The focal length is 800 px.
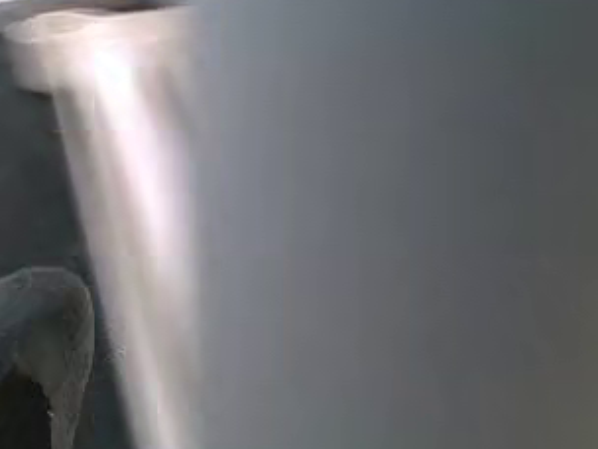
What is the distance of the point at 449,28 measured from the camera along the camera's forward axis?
52mm

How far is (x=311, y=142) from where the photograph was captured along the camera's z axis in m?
0.06

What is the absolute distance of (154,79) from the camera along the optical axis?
16.61 inches

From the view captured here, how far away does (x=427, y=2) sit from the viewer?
0.169ft

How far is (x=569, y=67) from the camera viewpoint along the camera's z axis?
0.05m

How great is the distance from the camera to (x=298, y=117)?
0.190ft

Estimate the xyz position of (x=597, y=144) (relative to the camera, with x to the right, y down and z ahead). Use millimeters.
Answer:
(20, -5, 54)

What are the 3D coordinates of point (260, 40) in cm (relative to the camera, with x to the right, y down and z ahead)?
(-0.3, -1.3, 5.7)

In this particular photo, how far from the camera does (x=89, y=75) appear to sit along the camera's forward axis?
42.8 centimetres

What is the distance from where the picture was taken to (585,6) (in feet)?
0.16

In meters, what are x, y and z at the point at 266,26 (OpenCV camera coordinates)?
(-0.002, -0.014, 0.057)

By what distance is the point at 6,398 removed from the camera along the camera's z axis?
7.1cm
